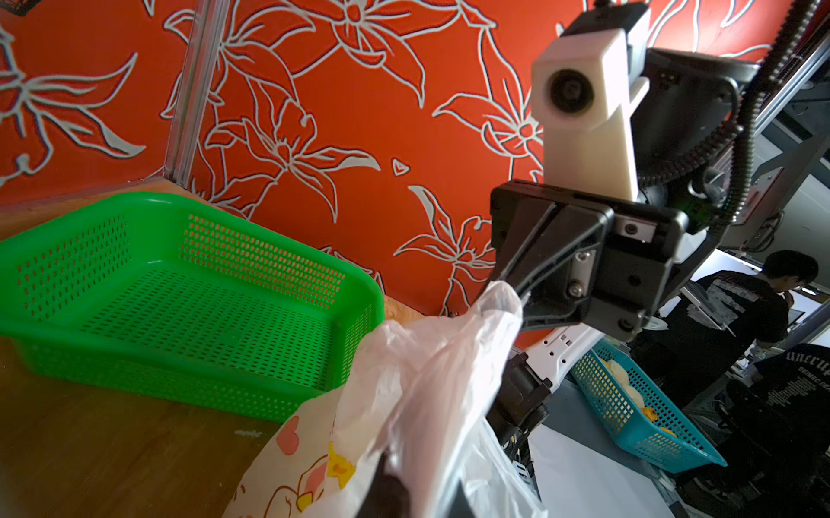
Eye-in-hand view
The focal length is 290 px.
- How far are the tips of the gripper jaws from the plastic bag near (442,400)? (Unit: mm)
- 27 mm
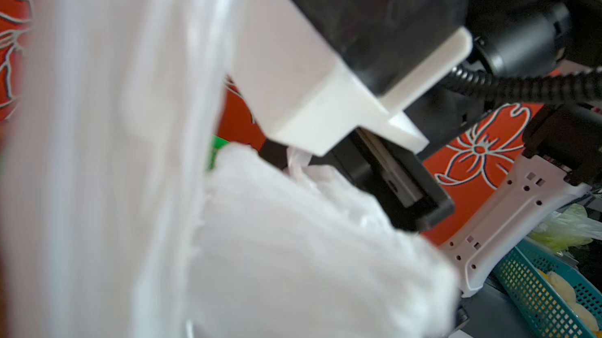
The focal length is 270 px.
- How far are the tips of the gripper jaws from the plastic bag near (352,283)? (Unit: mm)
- 38 mm
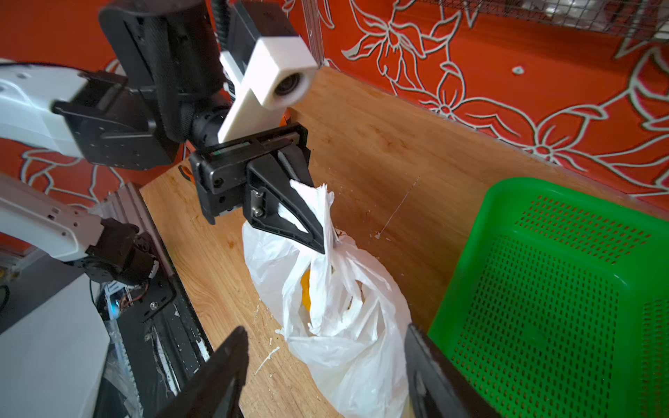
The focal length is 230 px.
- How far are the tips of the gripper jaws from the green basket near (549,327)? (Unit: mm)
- 420 mm
